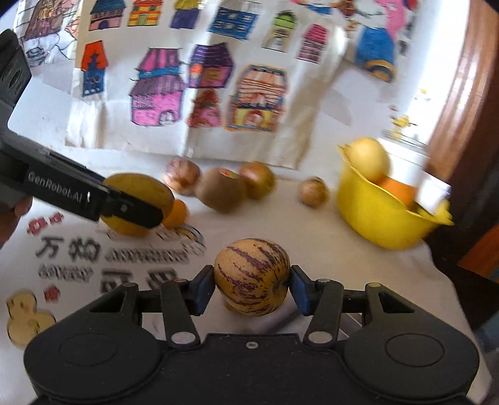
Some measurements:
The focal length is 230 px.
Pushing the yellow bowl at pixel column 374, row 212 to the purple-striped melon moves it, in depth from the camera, closer
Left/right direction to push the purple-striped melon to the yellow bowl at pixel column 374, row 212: right.
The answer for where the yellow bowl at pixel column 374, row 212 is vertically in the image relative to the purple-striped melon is up.
